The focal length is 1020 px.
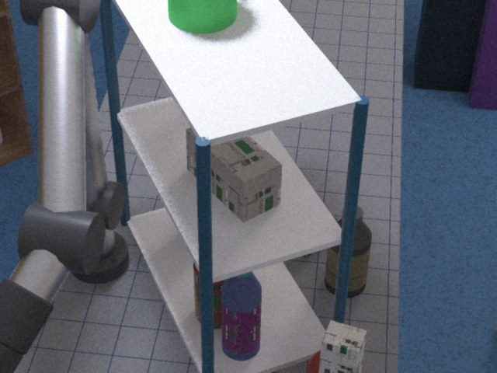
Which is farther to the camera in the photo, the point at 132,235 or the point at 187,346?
the point at 132,235

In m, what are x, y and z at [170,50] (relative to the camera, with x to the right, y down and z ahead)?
(-0.095, -0.166, 1.240)

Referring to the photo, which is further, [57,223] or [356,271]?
[356,271]

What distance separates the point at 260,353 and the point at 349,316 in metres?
0.155

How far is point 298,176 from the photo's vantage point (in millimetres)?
1406

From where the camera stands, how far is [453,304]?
275.1 cm

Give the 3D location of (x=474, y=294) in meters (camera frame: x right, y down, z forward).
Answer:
(0.617, 0.294, 2.779)

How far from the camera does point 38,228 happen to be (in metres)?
1.133

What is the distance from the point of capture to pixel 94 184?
1.448 metres

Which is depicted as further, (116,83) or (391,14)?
(391,14)

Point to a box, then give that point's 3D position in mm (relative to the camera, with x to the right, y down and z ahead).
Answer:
(241, 176), at (-9, -13, 1295)

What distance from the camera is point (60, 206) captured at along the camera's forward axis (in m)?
1.147

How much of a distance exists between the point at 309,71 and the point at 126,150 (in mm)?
662

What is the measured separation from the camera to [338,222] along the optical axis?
1490 mm

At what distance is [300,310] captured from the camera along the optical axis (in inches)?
59.67

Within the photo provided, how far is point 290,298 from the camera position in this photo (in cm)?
153.3

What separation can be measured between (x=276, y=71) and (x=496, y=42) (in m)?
2.165

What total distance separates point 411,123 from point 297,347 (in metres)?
1.981
